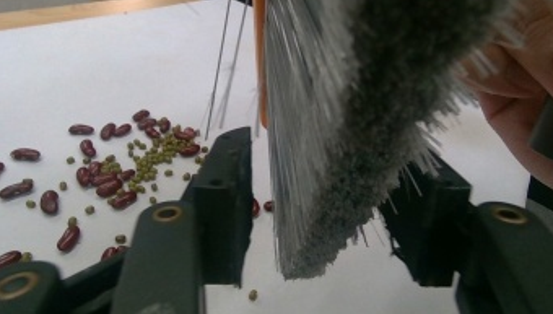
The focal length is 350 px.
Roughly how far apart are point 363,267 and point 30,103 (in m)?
0.276

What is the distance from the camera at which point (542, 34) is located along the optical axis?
92mm

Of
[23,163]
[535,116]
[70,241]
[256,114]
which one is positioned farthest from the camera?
[256,114]

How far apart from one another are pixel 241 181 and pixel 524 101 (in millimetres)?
96

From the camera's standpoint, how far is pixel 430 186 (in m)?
0.077

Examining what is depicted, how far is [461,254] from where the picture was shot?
7.7 centimetres

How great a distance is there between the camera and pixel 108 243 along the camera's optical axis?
193 mm

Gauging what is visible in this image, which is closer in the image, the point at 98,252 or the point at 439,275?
the point at 439,275

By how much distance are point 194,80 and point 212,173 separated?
0.949ft

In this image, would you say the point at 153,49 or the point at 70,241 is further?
the point at 153,49

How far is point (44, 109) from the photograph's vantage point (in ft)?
0.888

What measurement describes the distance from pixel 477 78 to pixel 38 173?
0.801 feet

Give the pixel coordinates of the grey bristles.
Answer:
(357, 103)

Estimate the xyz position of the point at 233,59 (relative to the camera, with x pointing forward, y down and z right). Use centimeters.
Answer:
(40.4, -11.3, -5.0)

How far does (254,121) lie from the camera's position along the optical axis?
31.2cm

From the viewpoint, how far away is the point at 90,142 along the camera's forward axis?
246 mm

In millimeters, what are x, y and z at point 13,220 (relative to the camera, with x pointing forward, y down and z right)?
(192, 35, -144)

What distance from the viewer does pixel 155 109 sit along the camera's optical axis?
0.298 meters
